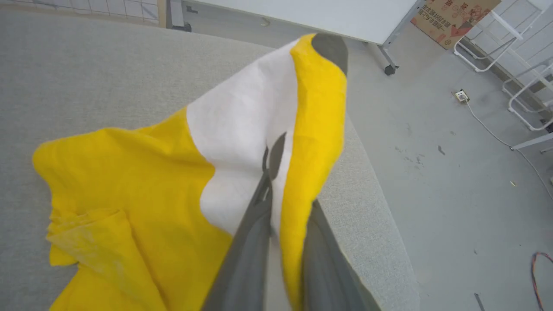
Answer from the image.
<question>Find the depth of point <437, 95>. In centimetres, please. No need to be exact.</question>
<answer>138 centimetres</answer>
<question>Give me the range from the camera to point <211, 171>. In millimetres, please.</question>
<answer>133 millimetres</answer>
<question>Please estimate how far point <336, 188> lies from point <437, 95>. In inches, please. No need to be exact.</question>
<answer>61 inches</answer>
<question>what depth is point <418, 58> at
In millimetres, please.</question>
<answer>1566 millimetres</answer>
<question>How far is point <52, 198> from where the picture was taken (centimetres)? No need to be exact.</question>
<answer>15 centimetres</answer>
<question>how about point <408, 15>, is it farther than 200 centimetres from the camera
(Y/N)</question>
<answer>N</answer>
